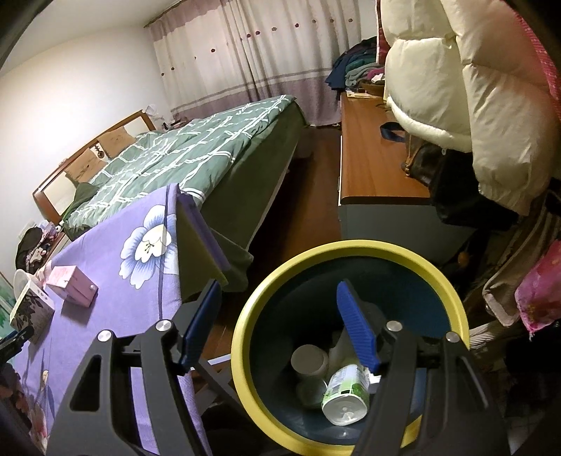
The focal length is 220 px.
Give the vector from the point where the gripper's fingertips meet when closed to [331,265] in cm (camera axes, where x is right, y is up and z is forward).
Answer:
(6.3, -0.6, 11.9)

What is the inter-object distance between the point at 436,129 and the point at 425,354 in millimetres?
237

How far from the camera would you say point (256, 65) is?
2.151m

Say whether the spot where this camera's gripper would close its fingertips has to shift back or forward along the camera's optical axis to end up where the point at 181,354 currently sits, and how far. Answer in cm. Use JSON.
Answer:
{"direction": "back", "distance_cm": 6.6}

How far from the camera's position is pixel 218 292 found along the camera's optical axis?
0.357 ft

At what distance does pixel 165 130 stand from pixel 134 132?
19.68 inches

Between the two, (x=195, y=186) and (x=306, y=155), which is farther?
(x=306, y=155)

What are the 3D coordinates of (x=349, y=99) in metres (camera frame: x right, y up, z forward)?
(0.506, 0.924, 1.278)

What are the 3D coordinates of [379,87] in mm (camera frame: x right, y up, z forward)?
(736, 1025, 1181)

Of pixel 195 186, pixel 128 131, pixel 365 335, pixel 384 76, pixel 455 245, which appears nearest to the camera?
pixel 365 335

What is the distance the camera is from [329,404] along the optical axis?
0.181 meters

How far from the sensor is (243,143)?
3.278ft

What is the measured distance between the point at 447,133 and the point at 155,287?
1.175 ft

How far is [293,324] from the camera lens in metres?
0.266

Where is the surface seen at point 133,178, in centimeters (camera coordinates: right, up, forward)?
(-91.2, 32.4, 111.0)

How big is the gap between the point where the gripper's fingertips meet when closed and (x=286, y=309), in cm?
13.3

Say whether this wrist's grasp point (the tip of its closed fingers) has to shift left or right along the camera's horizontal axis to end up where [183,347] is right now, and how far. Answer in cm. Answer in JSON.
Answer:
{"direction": "left", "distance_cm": 3.7}

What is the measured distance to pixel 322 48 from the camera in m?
1.826

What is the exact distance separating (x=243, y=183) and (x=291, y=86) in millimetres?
2070

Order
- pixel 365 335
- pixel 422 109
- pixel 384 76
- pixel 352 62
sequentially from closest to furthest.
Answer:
pixel 365 335
pixel 422 109
pixel 384 76
pixel 352 62

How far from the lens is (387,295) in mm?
243

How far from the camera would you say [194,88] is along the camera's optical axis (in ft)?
8.163

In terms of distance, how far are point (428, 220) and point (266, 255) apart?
0.893m

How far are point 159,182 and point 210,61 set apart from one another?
2480 mm

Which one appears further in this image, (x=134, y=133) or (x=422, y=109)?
(x=134, y=133)

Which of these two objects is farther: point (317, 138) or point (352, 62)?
point (317, 138)

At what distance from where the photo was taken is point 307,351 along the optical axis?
11.50 inches
